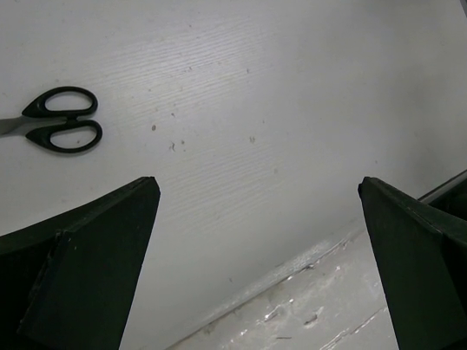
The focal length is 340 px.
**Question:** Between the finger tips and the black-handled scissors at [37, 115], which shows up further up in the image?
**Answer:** The black-handled scissors at [37, 115]

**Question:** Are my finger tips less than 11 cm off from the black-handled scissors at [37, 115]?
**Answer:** No

